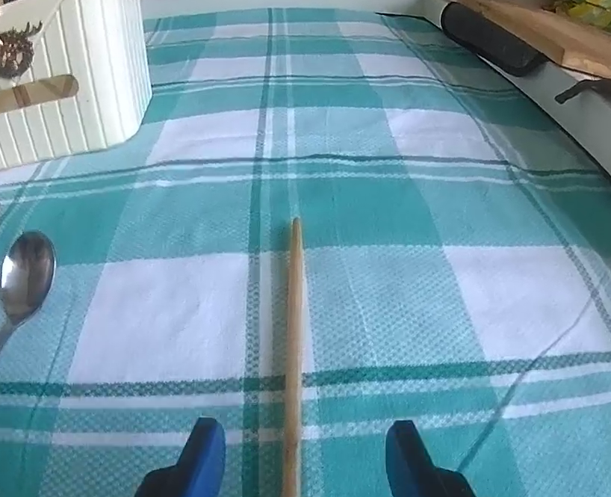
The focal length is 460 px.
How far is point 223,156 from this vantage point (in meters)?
0.310

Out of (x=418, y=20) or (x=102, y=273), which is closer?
(x=102, y=273)

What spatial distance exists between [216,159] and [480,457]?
0.244 metres

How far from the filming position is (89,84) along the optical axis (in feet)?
0.950

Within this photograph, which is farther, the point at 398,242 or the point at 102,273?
the point at 398,242

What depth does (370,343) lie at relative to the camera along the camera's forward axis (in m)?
0.188

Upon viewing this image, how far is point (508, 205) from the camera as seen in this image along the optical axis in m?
0.273

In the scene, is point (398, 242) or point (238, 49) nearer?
point (398, 242)

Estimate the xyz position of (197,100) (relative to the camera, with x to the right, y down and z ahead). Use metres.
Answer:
(-0.096, -0.135, 0.392)

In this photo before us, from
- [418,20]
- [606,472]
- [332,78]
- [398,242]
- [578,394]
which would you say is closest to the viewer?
[606,472]

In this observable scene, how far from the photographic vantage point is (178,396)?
0.546ft

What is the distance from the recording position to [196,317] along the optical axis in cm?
19.9

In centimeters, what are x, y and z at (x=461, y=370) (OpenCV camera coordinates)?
(6.5, 4.9, 17.8)

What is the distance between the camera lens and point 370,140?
33.1 cm

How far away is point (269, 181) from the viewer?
28.5cm

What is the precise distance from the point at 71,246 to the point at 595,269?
0.301 m

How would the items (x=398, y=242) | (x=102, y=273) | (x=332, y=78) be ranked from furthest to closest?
(x=332, y=78) → (x=398, y=242) → (x=102, y=273)

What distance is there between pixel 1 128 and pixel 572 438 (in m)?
0.408

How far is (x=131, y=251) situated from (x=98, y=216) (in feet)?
0.153

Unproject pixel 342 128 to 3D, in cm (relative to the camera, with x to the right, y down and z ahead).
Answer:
(2.8, -9.3, 34.6)

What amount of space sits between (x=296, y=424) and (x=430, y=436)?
50mm

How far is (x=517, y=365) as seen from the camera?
0.179 meters

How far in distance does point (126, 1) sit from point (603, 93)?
37.4cm
